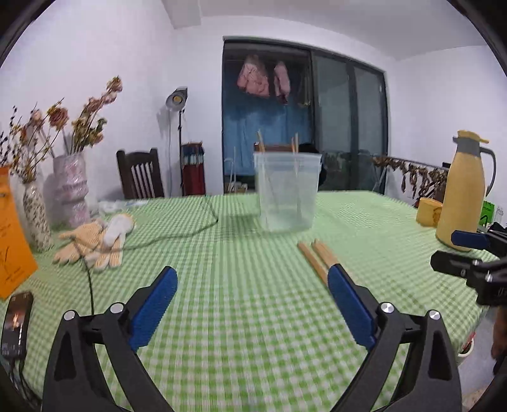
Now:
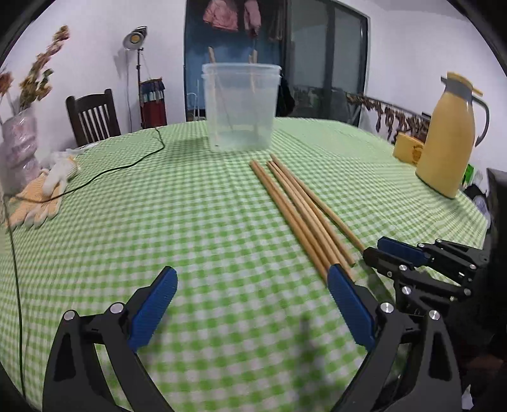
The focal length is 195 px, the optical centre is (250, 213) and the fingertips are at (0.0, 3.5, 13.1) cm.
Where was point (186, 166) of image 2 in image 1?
[243, 243]
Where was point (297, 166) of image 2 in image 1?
[335, 245]
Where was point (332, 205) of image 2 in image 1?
[365, 280]
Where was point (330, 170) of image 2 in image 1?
[363, 246]
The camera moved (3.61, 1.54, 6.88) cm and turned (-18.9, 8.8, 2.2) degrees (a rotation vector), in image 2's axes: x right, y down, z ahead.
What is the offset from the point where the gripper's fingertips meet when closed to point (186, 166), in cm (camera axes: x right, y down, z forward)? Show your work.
In image 1: (243, 243)
Lens distortion: too large to triangulate
Depth: about 31.0 cm
Right of the camera: about -10.9 cm
Down from the camera: about -8.0 cm
Offset = (right, down, depth) - fingertips = (-10.9, -8.0, 31.0) - (0.0, 3.5, 13.1) = (-10.9, -11.5, 17.9) cm
Would the fingertips close on that exact spot? no
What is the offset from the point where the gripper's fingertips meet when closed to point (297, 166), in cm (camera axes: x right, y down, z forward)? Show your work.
In image 1: (335, 245)
Lens distortion: too large to triangulate
Depth: about 32.2 cm
Right of the camera: about 8.0 cm
Down from the camera: about -8.1 cm
Offset = (right, down, depth) - fingertips = (8.0, -8.1, 32.2) - (0.0, 3.5, 13.1) = (8.0, -11.6, 19.1) cm
Would the fingertips close on that exact spot? no
